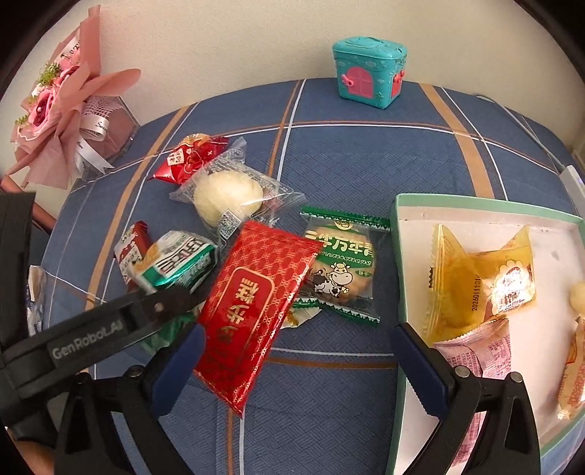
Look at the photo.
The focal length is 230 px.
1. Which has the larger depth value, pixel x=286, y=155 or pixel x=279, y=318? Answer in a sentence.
Pixel x=286, y=155 is further away.
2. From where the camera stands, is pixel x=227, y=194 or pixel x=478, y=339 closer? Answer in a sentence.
Pixel x=478, y=339 sits closer.
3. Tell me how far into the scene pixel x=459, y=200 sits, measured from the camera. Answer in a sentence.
The camera is 12.8 cm from pixel x=459, y=200.
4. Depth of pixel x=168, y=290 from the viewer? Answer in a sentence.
It's about 11.6 cm away.
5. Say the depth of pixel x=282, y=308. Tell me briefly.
Close to 11.6 cm.
